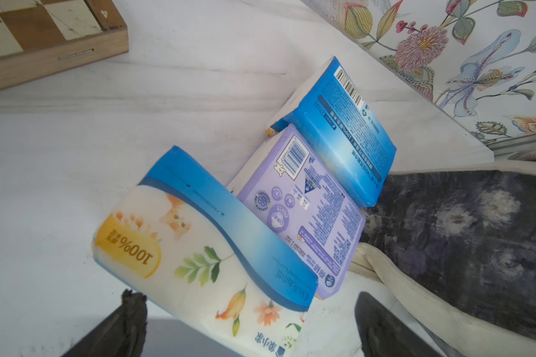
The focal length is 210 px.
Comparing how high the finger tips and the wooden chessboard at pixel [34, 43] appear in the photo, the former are lower.
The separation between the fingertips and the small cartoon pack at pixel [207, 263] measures 3.4 centimeters.
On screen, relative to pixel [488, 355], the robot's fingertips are higher.
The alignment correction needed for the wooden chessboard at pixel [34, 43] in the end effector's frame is 14.6 centimeters to the left and 10.3 centimeters up.
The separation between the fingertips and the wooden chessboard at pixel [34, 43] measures 20.8 centimeters.
